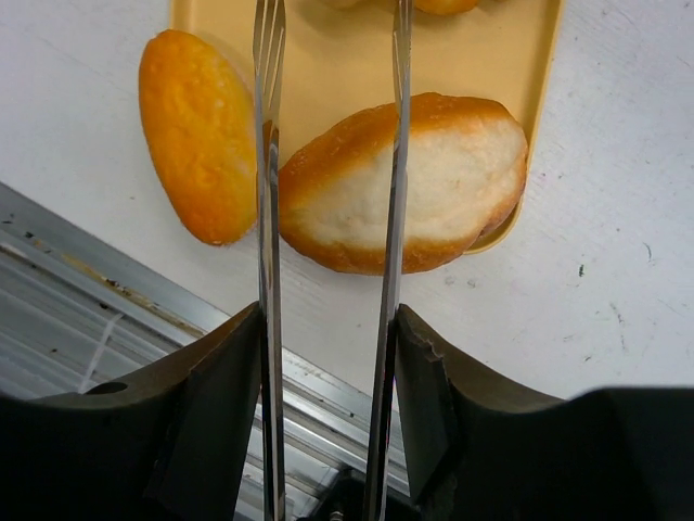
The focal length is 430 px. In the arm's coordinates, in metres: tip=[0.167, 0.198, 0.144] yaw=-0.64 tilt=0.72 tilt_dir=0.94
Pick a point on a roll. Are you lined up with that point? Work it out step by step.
Roll: at (450, 185)
Going straight down, the gripper lands at: (337, 270)
Offset right in the image ≈ 0.055 m
Offset up in the image ≈ 0.046 m
Image right, in the arm's axes = (cos(yaw), sin(yaw)) = (cos(-0.64), sin(-0.64)) = (0.802, -0.597)
Image up, in the arm's axes = (-sin(yaw), cos(yaw)) = (0.597, 0.802)
Move = offset right · image right + offset up · image up = 0.055 · (0.802, -0.597) + 0.046 · (0.597, 0.802) = (0.072, 0.004) m
Target = tip + move = (0.167, 0.198) + (0.072, 0.004) = (0.239, 0.202) m
Distance to move = √(0.072² + 0.004²) = 0.072 m
Lined up (within 0.02 m)? 0.072 ≥ 0.02, so no
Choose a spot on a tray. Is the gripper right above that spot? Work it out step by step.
Tray: at (336, 65)
Going straight down, the gripper lands at: (337, 270)
Offset right in the image ≈ -0.002 m
Offset up in the image ≈ 0.118 m
Image right, in the arm's axes = (cos(yaw), sin(yaw)) = (cos(-0.64), sin(-0.64)) = (0.802, -0.597)
Image up, in the arm's axes = (-sin(yaw), cos(yaw)) = (0.597, 0.802)
Move = offset right · image right + offset up · image up = -0.002 · (0.802, -0.597) + 0.118 · (0.597, 0.802) = (0.069, 0.096) m
Target = tip + move = (0.167, 0.198) + (0.069, 0.096) = (0.236, 0.294) m
Distance to move = √(0.069² + 0.096²) = 0.118 m
Lined up (within 0.02 m)? 0.118 ≥ 0.02, so no
